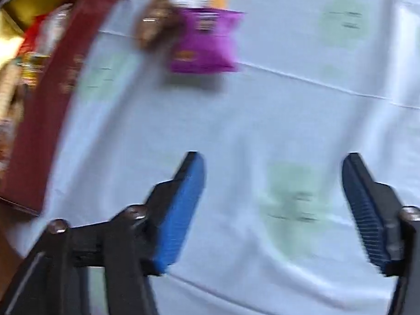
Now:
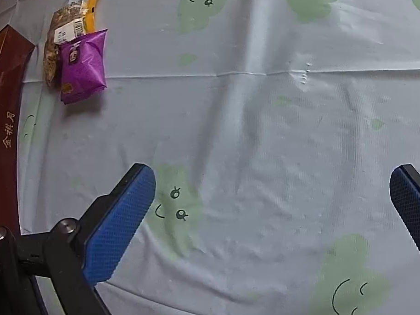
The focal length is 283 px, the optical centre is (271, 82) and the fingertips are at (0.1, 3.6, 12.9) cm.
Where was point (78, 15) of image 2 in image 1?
out of view
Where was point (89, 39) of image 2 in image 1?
[224, 14]
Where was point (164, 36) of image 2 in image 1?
[305, 41]
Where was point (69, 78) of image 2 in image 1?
[196, 46]
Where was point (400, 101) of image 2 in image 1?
out of view
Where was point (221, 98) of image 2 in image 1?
[360, 116]
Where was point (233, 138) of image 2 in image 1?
[369, 154]
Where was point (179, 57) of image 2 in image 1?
[323, 67]
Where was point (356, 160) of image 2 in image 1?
out of view
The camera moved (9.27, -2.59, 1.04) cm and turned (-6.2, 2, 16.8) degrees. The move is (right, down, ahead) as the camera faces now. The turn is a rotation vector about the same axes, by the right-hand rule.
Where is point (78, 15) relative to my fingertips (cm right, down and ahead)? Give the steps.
Match in image 1: out of view, so can't triangulate
Estimated depth ≈ 22.1 cm
Right of the camera ≈ -18.7 cm
Down from the camera ≈ -6.5 cm
Offset = (right, down, depth) - fingertips = (-18.7, -6.5, 22.1) - (0.1, 3.6, 12.9) = (-18.8, -10.1, 9.2) cm
Between the fingers? no
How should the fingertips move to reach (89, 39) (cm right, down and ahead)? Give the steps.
Match in image 1: (224, 14)
Lens distortion: too large to triangulate
Estimated depth ≈ 20.1 cm
Right of the camera ≈ -15.5 cm
Down from the camera ≈ -3.7 cm
Offset = (right, down, depth) - fingertips = (-15.5, -3.7, 20.1) - (0.1, 3.6, 12.9) = (-15.6, -7.3, 7.2) cm
Between the fingers? no
